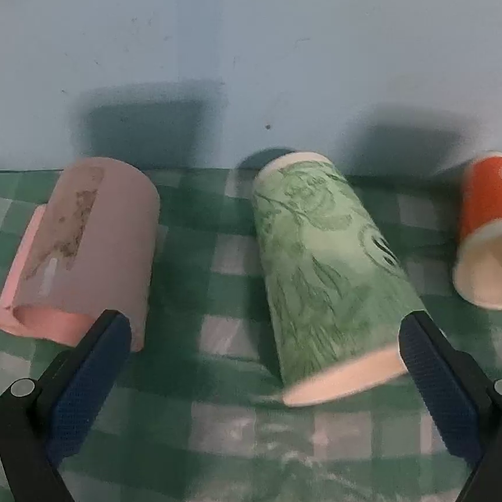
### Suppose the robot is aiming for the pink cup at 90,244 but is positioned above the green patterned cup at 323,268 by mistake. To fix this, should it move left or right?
left

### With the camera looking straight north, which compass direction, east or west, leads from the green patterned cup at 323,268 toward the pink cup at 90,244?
west

